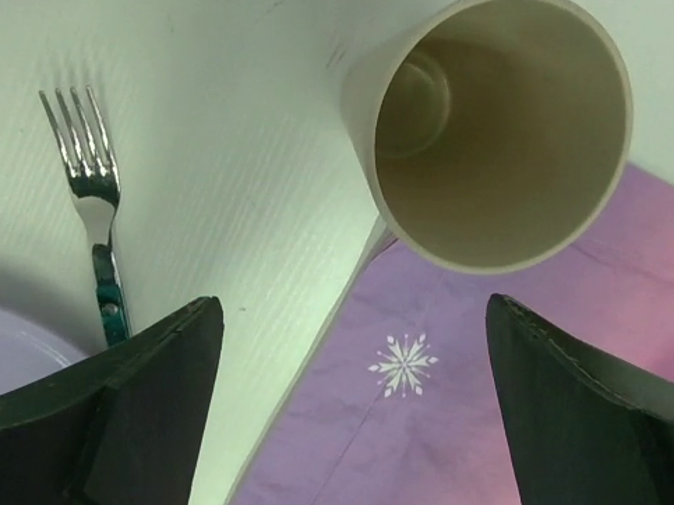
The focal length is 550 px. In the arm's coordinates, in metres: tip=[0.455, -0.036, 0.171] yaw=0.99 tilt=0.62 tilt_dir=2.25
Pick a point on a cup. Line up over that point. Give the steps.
Cup: pixel (496, 126)
Going straight down, the gripper lands at: (296, 198)
Offset right in the picture ≈ 0.085 m
Offset up in the picture ≈ 0.039 m
Picture right, in the arm's axes = (cos(yaw), sin(yaw)) = (cos(0.99), sin(0.99)) = (0.549, 0.836)
Picture up, in the arm's axes = (-sin(yaw), cos(yaw)) = (-0.836, 0.549)
Move = offset right × picture right + offset up × picture up = 0.085 × (0.549, 0.836) + 0.039 × (-0.836, 0.549) = (0.014, 0.092) m
Target = tip + move = (0.455, -0.036) + (0.014, 0.092) = (0.469, 0.056) m
Distance to move = √(0.014² + 0.092²) = 0.093 m
Lined up already (within 0.02 m)? 0.093 ≥ 0.02, so no
